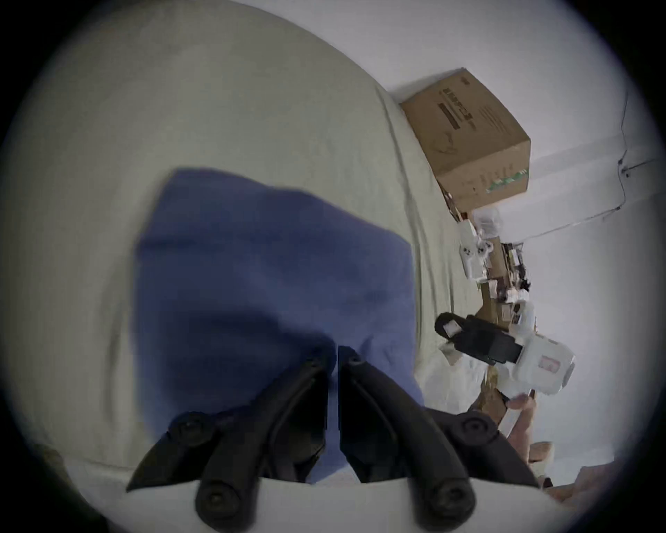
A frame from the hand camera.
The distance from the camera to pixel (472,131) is 58 cm.
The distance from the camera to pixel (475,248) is 72 cm.
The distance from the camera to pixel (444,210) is 62 cm.
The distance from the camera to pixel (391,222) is 28 cm.
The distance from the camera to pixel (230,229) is 11 cm.
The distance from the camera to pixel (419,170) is 51 cm.
